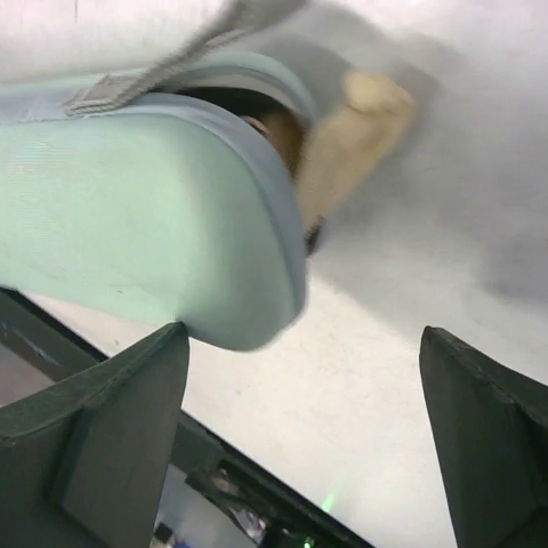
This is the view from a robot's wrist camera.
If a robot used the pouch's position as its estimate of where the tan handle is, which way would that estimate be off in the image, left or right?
left

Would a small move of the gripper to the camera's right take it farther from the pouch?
yes

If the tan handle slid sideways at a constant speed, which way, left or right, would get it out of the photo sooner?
right

